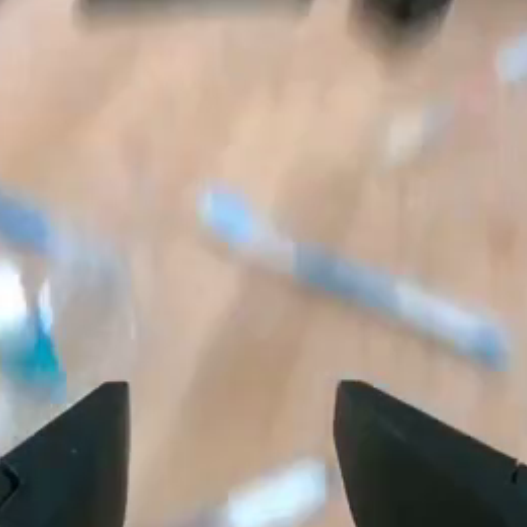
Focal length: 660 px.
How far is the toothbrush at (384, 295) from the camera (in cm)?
36.8
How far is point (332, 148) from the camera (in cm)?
42.8
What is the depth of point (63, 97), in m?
0.461
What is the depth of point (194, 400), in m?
0.335
